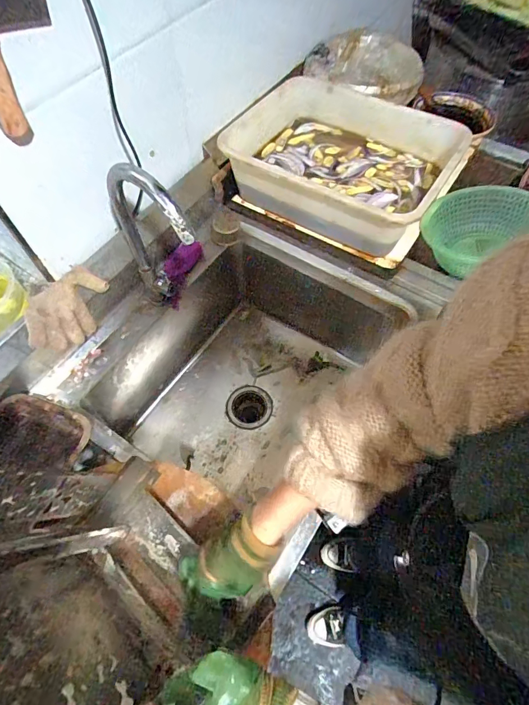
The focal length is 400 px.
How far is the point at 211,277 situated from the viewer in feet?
3.094

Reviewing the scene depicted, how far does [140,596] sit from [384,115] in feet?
3.316

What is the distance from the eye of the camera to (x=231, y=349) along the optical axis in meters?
1.036

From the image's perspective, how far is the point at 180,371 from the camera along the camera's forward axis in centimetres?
99.9

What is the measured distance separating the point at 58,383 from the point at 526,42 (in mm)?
1681

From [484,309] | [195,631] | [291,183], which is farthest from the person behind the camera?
[291,183]

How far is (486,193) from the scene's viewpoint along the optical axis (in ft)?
2.884

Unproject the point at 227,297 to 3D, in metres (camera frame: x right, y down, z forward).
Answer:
(-0.091, -0.136, 0.989)

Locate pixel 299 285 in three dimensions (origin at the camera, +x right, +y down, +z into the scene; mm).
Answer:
(79, -152, 924)

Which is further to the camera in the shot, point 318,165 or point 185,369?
point 185,369

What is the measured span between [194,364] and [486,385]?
2.659 feet

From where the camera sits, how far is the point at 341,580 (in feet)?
3.994

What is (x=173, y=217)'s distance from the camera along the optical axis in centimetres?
53.9

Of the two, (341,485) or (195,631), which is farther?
(195,631)

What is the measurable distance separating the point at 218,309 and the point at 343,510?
26.24 inches

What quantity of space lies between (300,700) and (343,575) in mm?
959

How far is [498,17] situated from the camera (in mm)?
1223

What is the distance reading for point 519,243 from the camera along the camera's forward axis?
272 mm

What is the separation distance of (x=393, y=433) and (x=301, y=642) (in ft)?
3.468

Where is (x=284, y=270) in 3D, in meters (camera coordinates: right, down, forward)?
(0.045, -0.182, 0.894)

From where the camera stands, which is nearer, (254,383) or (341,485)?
(341,485)

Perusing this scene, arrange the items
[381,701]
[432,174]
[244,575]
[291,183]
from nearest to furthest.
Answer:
[381,701] < [244,575] < [291,183] < [432,174]

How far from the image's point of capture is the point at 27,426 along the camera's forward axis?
2.215 ft
